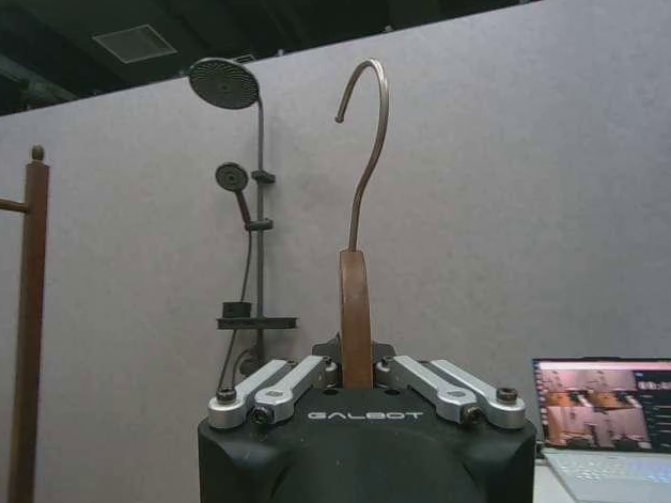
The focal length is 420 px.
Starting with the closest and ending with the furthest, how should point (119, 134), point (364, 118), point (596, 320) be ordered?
point (596, 320) < point (364, 118) < point (119, 134)

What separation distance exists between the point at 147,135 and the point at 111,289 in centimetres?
69.9

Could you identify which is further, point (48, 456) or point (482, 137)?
point (48, 456)

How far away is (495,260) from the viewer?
4.487 feet

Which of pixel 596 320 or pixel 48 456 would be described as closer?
pixel 596 320

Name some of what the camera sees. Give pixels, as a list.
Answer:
- wooden hanger (357, 317)

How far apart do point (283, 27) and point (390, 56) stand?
2.774m

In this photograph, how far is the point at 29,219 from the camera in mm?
915

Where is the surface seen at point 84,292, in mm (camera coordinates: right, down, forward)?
(-1111, 180, 1827)

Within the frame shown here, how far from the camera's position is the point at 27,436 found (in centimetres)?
86.7

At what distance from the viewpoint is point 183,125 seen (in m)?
1.787

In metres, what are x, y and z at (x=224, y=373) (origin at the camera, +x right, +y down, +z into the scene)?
(-0.420, 0.463, 1.574)

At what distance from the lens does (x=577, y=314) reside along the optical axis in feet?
4.205

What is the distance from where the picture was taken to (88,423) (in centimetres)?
173.1

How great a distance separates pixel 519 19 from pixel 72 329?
7.107 feet

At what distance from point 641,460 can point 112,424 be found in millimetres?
1803

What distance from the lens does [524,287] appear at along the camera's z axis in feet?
4.371

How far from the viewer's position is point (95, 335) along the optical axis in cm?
177.6
